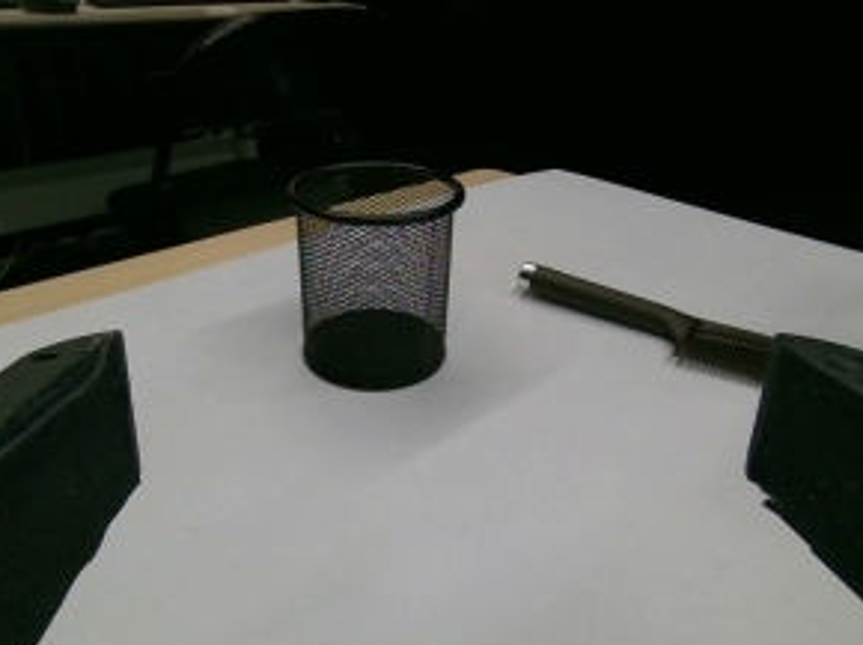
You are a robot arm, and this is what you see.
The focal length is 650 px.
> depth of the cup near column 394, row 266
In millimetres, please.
310 millimetres
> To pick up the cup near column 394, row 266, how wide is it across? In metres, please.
0.07 metres
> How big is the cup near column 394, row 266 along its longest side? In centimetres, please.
13 centimetres
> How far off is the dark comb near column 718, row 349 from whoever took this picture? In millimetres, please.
374 millimetres
